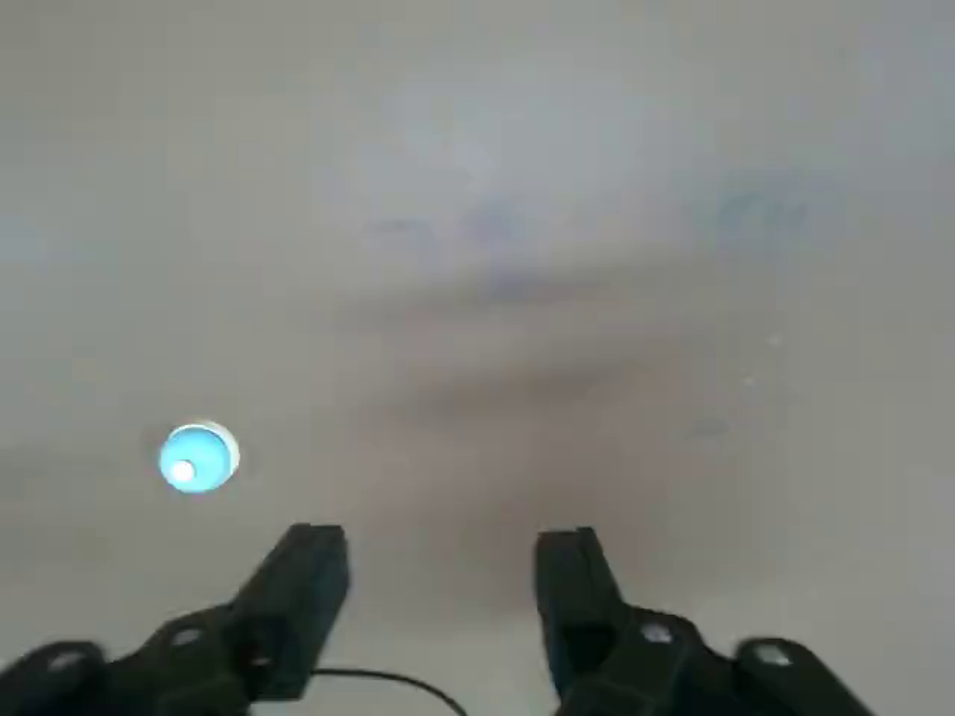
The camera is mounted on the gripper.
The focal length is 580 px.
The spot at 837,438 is 0.0cm above the tabletop.
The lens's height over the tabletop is 48.3cm.
